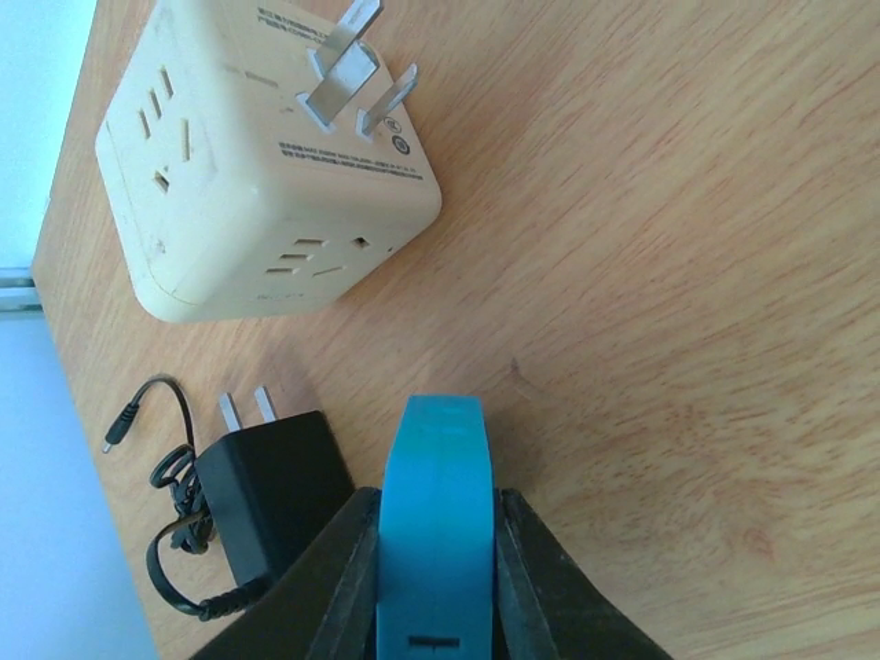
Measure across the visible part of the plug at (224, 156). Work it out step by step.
Physical size: about 7.5 cm
Edge pixels: (103, 179), (410, 122)
Size in pixels = sqrt((410 - 103)^2 + (179 - 122)^2) = 312 px
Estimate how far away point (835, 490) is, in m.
0.089
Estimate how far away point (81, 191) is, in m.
0.299
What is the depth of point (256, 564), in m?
0.144
